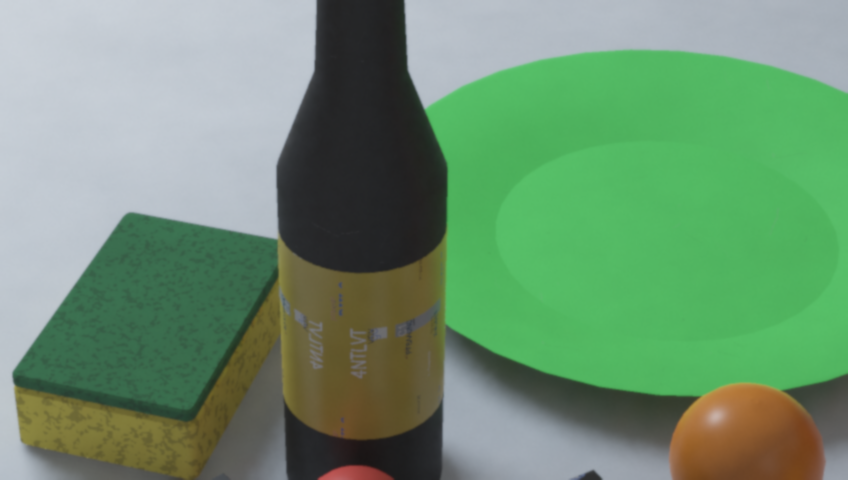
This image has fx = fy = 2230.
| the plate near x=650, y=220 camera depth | 982 mm |
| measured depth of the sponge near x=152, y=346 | 855 mm |
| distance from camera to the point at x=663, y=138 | 1034 mm |
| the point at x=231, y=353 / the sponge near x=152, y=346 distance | 30 mm |
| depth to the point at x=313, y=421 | 809 mm |
